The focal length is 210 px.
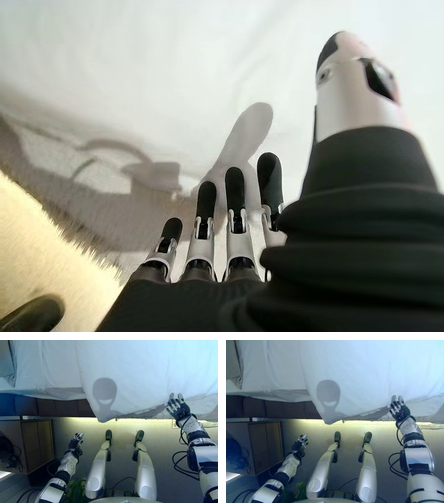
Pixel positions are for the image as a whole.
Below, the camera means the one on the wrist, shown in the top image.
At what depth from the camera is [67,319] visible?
309 millimetres

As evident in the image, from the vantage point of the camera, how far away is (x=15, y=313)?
289 millimetres

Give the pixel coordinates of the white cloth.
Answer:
(139, 68)

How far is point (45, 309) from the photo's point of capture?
0.30 meters
